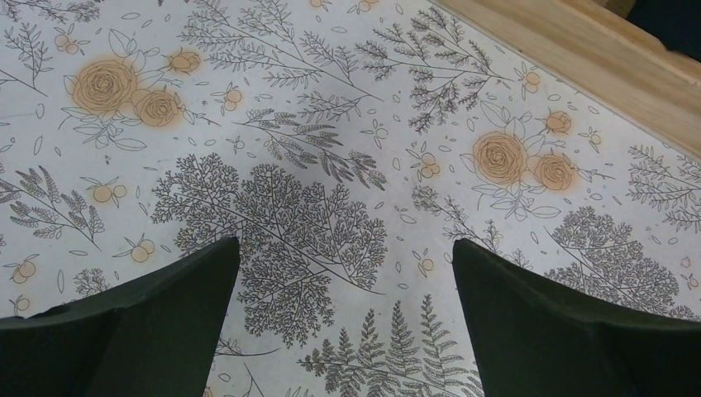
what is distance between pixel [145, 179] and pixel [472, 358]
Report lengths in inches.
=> Close to 9.3 inches.
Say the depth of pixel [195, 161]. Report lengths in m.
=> Looks like 0.235 metres.
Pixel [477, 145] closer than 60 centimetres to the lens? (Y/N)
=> Y
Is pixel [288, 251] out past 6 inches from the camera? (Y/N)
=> Y
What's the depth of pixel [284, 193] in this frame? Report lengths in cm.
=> It's roughly 23.4 centimetres from the lens.
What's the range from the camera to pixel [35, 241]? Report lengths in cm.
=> About 21.7 centimetres.
